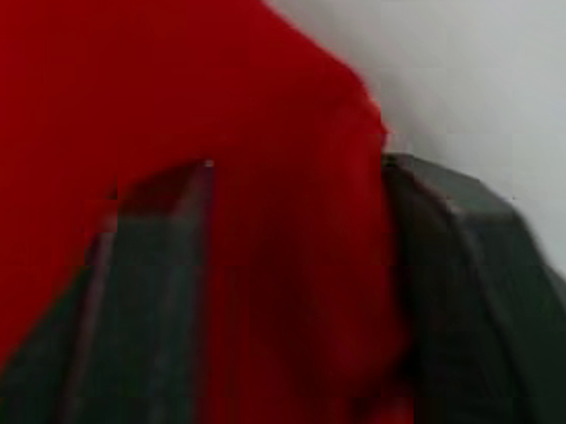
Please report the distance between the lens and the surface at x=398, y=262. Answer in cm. The camera is 8.4 centimetres from the surface at x=398, y=262.
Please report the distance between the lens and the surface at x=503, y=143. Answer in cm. The camera is 10.2 centimetres from the surface at x=503, y=143.
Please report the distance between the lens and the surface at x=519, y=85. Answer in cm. The camera is 10.1 centimetres from the surface at x=519, y=85.
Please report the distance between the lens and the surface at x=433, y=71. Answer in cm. The camera is 10.1 centimetres from the surface at x=433, y=71.
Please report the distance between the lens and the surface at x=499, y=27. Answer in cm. The camera is 10.0 centimetres from the surface at x=499, y=27.
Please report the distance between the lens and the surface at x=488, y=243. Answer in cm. The camera is 7.2 centimetres from the surface at x=488, y=243.
